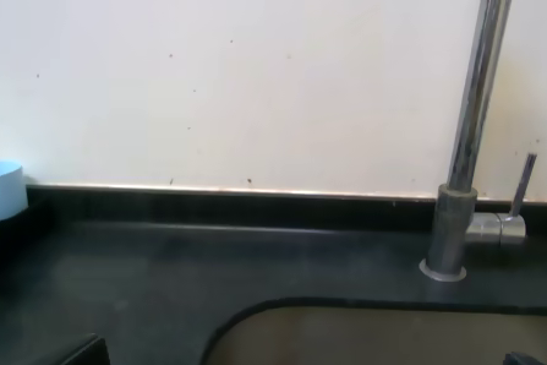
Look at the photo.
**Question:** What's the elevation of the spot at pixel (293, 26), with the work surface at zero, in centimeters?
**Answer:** 23.6 cm

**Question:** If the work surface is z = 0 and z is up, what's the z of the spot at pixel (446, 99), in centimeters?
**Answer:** 16.3 cm

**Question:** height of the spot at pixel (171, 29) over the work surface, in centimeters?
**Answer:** 23.2 cm

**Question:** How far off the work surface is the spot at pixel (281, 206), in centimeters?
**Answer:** 3.4 cm

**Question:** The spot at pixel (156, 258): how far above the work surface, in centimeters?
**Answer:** 0.0 cm

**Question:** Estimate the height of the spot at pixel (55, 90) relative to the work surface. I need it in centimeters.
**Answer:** 16.7 cm

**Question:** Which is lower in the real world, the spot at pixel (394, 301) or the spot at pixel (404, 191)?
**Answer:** the spot at pixel (394, 301)

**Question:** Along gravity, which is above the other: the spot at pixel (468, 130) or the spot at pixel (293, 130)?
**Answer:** the spot at pixel (468, 130)

